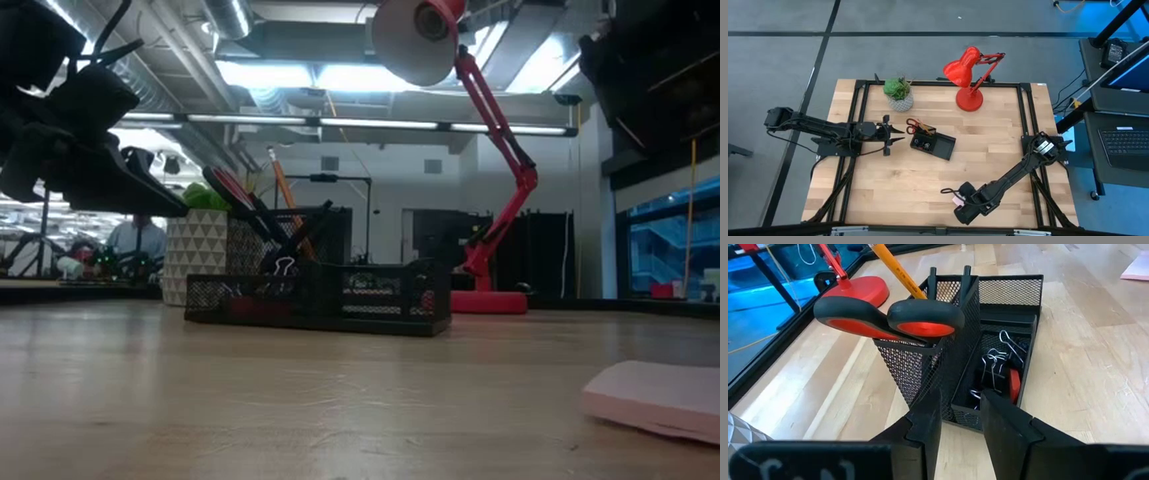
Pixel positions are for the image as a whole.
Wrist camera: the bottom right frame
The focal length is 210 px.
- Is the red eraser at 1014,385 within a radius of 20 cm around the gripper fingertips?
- yes
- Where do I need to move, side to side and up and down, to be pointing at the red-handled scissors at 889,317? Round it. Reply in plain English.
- The move is 3 cm left and 4 cm up.
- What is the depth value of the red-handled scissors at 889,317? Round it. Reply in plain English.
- Around 10 cm.
